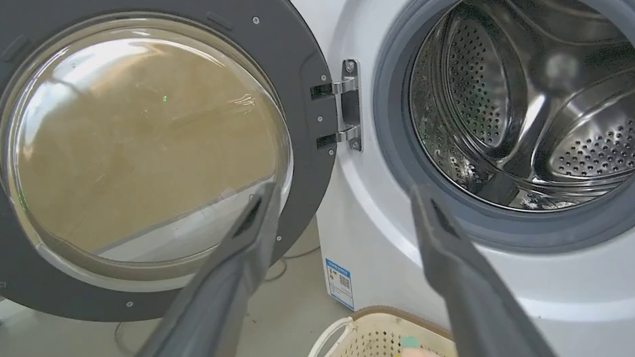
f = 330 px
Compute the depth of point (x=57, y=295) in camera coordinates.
Approximately 39.0 centimetres.
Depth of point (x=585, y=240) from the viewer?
Approximately 33.1 centimetres.
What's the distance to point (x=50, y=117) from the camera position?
Approximately 32.0 centimetres.
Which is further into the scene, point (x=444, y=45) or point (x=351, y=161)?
Point (x=444, y=45).
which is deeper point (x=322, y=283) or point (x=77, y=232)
Point (x=322, y=283).
